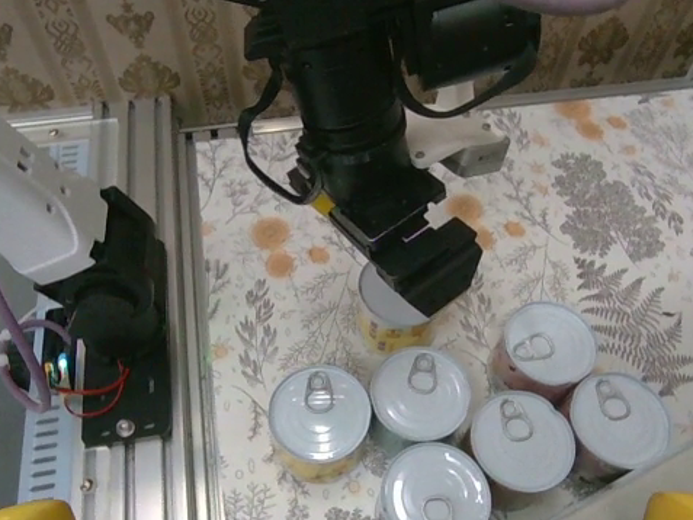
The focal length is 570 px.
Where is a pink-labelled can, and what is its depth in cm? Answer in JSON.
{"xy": [545, 352], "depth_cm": 44.4}
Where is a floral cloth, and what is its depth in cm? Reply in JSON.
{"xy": [651, 212], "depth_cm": 60.0}
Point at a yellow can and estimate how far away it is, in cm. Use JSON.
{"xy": [394, 326], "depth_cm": 45.5}
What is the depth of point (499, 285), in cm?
54.7
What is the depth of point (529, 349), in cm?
44.6
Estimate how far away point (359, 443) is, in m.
0.404
